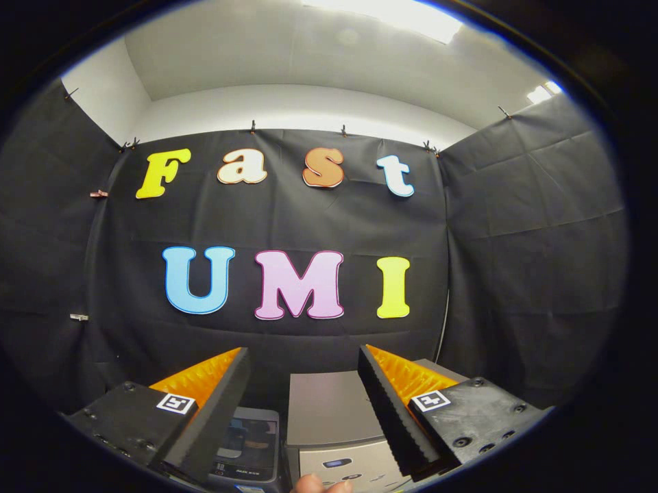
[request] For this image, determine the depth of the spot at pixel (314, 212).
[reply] 96.6 centimetres.
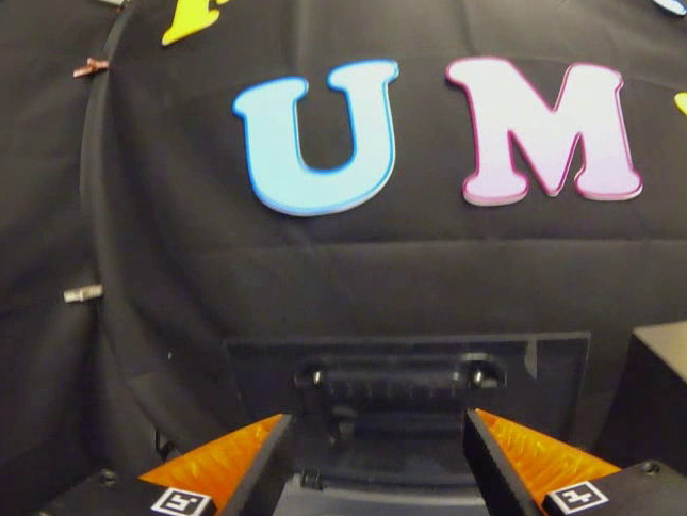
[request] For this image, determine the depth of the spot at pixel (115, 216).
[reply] 75.8 centimetres.
